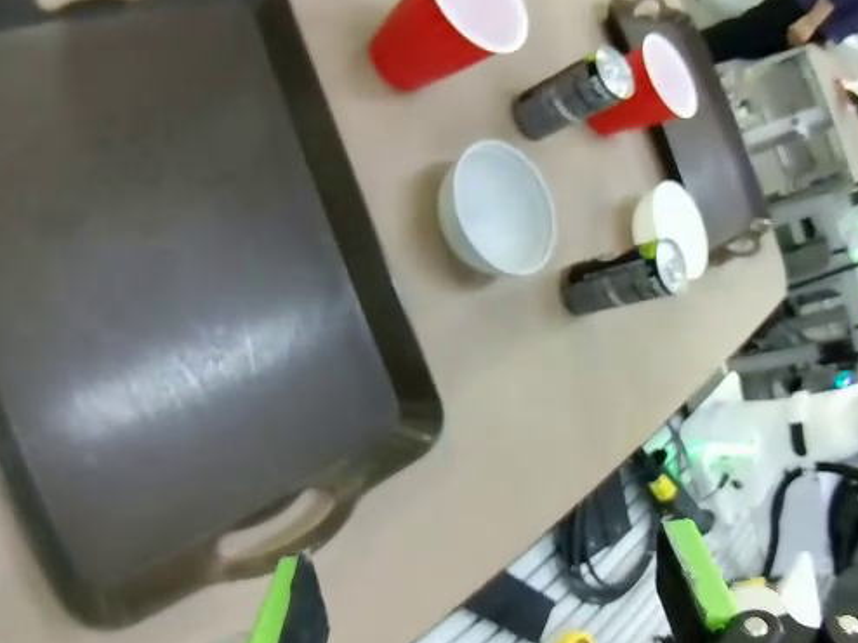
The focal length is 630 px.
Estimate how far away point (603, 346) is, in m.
0.627
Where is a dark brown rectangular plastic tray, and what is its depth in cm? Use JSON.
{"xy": [183, 334], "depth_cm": 35.4}
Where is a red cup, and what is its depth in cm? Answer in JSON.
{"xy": [461, 14], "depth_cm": 43.7}
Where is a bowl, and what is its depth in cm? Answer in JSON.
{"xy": [495, 197], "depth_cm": 54.5}
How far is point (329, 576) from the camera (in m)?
0.388
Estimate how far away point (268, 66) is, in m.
0.427
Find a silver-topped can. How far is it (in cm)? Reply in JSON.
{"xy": [594, 82], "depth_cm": 52.0}
